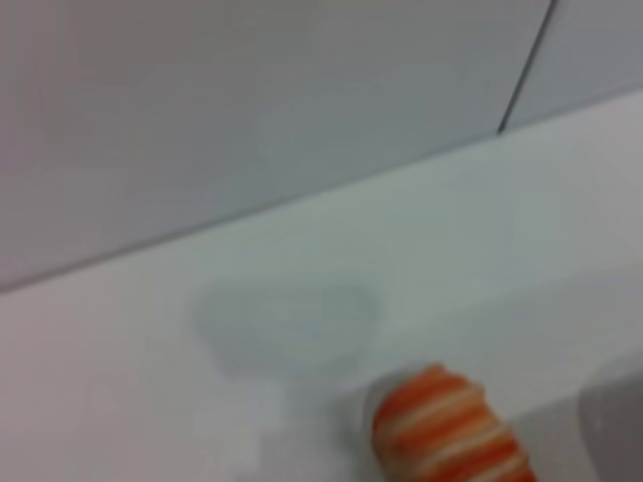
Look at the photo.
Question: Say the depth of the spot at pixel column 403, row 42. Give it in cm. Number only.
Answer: 31.0

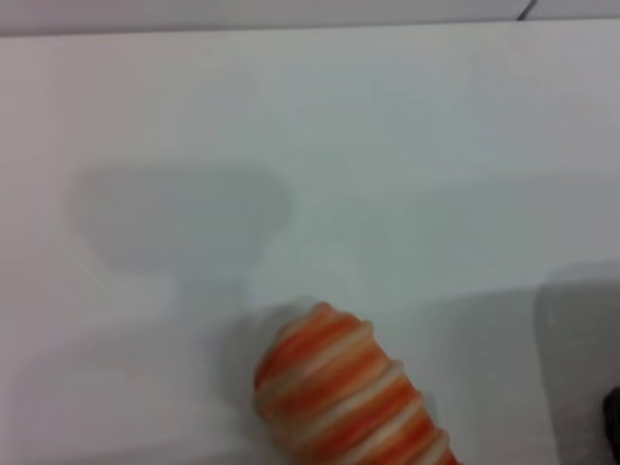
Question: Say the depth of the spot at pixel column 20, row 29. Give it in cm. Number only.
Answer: 30.3

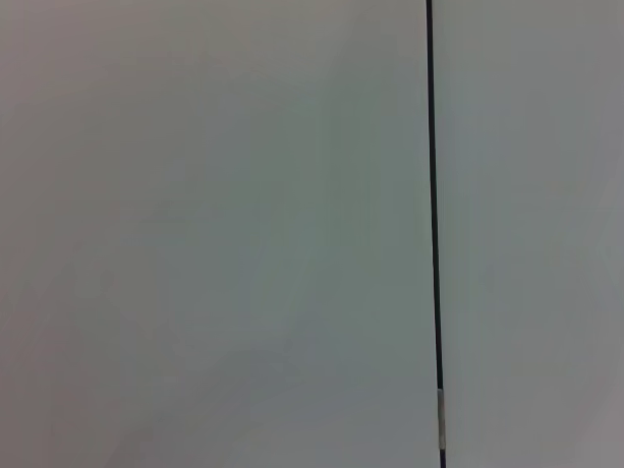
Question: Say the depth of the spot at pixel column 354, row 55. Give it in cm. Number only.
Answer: 43.2

